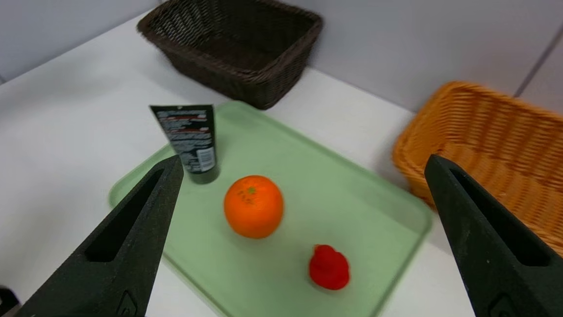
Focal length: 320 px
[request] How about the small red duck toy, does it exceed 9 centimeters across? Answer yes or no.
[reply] No.
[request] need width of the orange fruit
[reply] 6.9 centimeters.
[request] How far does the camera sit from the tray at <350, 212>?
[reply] 42.3 centimeters.
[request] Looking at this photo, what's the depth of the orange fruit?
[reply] 35.8 centimeters.
